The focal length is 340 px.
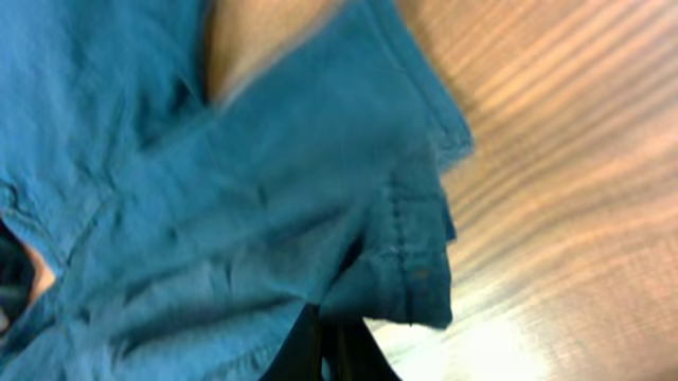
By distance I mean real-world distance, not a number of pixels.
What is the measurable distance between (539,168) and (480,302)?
0.082 m

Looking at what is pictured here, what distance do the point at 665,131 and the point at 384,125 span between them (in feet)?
0.393

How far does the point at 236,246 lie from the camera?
0.236 m

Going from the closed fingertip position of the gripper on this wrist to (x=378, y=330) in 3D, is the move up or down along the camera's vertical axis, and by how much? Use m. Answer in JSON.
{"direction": "down", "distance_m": 0.061}

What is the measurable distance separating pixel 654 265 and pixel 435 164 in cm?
10.7

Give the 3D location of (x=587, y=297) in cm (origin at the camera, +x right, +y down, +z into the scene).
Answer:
(12.6, 5.5, 17.1)

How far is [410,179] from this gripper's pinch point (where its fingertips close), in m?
0.104

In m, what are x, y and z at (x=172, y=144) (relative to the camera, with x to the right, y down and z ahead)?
(-0.120, -0.033, 0.251)

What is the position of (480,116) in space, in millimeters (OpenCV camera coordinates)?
(73, -37, 174)

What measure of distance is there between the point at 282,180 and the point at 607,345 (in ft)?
0.636

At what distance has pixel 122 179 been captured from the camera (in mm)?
288

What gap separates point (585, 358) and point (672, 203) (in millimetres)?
88

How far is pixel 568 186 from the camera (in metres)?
0.164

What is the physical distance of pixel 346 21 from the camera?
0.184m

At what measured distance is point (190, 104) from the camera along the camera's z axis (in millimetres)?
246

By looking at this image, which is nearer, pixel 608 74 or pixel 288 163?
pixel 608 74

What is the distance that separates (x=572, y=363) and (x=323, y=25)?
22.8 centimetres

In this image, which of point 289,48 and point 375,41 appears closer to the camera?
point 375,41

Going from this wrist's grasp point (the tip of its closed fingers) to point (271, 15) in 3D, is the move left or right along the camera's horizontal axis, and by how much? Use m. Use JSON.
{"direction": "left", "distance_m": 0.040}

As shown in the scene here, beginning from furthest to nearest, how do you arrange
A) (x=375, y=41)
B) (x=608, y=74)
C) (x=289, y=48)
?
(x=289, y=48) → (x=375, y=41) → (x=608, y=74)

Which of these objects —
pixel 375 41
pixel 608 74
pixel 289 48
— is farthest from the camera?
pixel 289 48

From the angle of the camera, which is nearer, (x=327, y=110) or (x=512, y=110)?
(x=512, y=110)

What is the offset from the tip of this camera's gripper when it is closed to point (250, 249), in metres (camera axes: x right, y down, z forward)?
(-0.057, 0.005, 0.135)

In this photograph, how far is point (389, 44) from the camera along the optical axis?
0.579 feet

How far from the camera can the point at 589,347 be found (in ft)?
0.575

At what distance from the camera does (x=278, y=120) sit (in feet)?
0.681

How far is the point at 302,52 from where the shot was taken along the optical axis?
0.647 ft
